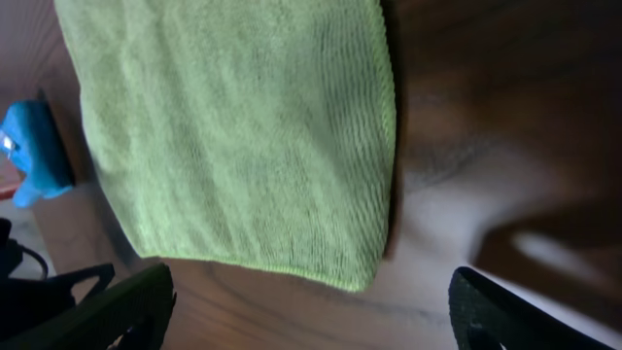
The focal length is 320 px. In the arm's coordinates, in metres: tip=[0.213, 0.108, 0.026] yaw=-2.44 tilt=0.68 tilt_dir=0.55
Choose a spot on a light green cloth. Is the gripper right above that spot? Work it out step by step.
Light green cloth: at (236, 93)
Going straight down, the gripper lands at: (366, 240)
Error right in the image: about -0.075 m
Error up in the image: about 0.050 m
Image right, in the arm's axes = (cos(yaw), sin(yaw)) = (cos(-2.44), sin(-2.44)) = (-0.764, -0.645)
Image up, in the arm's axes = (-sin(yaw), cos(yaw)) = (0.645, -0.764)
Move = error right * image right + error up * image up = -0.075 * (-0.764, -0.645) + 0.050 * (0.645, -0.764) = (0.090, 0.010) m
Goal = tip + move = (0.213, 0.108) + (0.090, 0.010) = (0.303, 0.118) m
Distance to move = sqrt(0.090^2 + 0.010^2) = 0.091 m
Lined up (within 0.02 m)? 0.091 >= 0.02, so no
